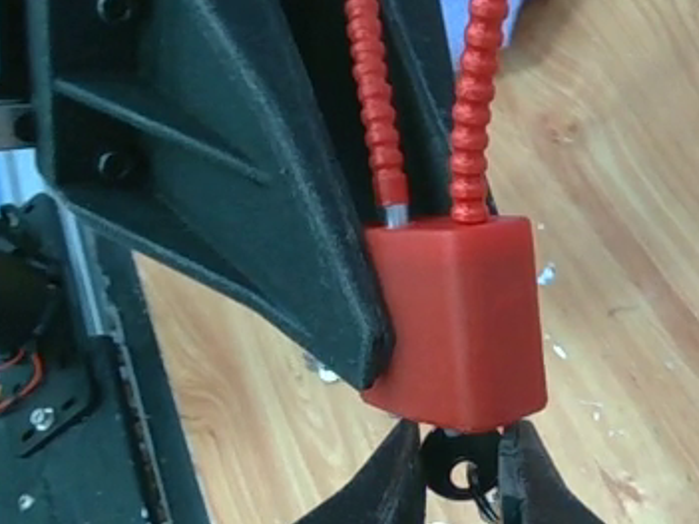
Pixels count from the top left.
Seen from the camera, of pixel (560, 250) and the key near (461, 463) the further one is pixel (560, 250).
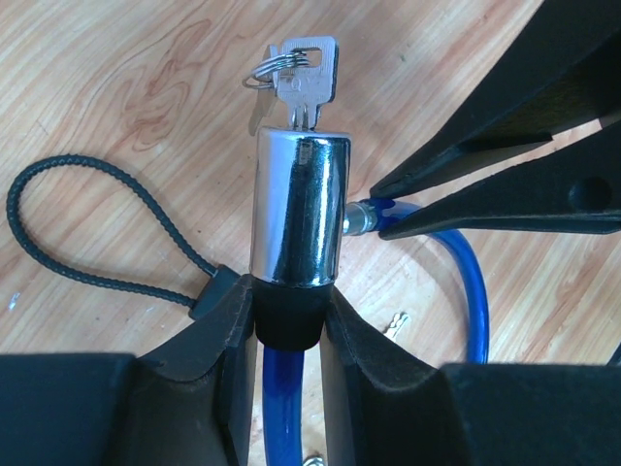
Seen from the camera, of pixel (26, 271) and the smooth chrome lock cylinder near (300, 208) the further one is pixel (26, 271).
